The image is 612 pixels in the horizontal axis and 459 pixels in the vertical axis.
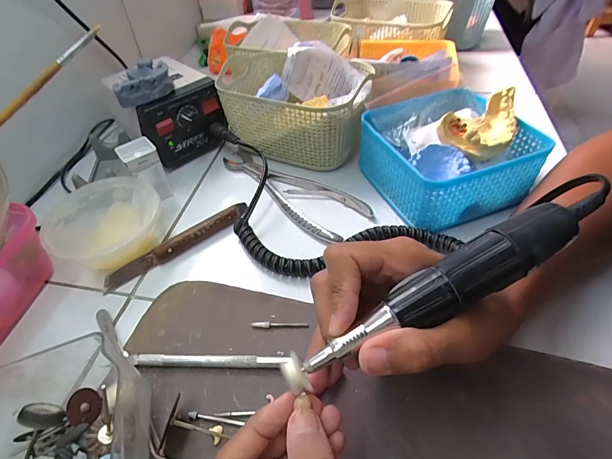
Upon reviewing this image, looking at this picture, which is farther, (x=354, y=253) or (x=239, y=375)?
(x=239, y=375)

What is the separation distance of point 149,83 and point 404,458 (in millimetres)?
395

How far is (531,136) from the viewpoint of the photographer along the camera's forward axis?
1.132 feet

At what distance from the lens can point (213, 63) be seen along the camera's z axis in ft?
2.006

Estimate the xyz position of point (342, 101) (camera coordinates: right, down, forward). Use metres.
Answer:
(0.034, -0.123, 0.350)

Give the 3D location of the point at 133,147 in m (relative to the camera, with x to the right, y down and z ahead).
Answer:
(-0.182, -0.086, 0.370)

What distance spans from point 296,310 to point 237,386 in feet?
0.233

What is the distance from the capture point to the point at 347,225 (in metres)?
0.375

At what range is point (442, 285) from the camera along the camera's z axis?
18.6 cm

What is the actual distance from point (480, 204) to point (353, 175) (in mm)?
129

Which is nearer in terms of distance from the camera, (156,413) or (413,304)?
(413,304)

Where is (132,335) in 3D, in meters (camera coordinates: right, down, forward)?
(-0.136, 0.083, 0.276)

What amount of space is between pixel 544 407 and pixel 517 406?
0.054 ft

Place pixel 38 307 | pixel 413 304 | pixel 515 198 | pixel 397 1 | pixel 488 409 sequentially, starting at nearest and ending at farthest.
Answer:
pixel 413 304
pixel 488 409
pixel 38 307
pixel 515 198
pixel 397 1

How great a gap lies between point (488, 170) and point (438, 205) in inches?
1.82

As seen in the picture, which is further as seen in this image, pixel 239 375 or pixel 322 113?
pixel 322 113

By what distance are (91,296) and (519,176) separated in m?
0.394

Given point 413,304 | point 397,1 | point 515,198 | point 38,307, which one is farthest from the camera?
point 397,1

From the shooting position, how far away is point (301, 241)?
0.355 metres

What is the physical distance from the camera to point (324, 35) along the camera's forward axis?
54.2 centimetres

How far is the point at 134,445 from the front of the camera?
0.691 feet

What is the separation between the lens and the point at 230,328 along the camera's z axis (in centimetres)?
28.1

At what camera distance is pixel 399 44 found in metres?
0.513
